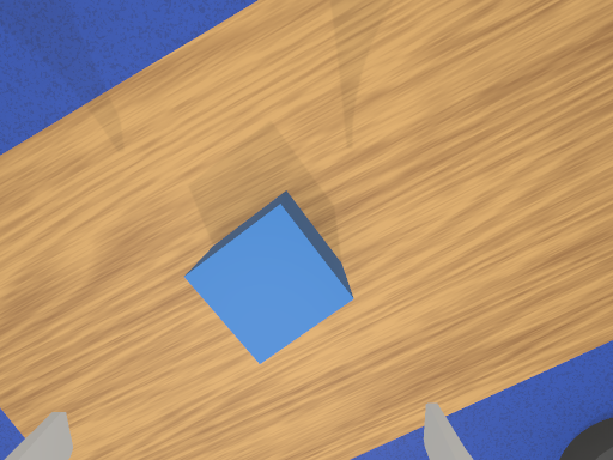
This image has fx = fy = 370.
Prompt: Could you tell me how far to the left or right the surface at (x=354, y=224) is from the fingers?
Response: 4.7cm right

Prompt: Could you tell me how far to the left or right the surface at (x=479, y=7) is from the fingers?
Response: 11.0cm right

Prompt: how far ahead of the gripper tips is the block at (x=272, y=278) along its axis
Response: 6.8cm

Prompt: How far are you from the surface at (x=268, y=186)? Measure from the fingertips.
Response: 13.5cm

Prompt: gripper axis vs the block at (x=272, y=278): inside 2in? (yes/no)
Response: yes

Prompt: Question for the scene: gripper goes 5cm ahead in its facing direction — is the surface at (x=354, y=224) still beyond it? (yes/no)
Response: yes

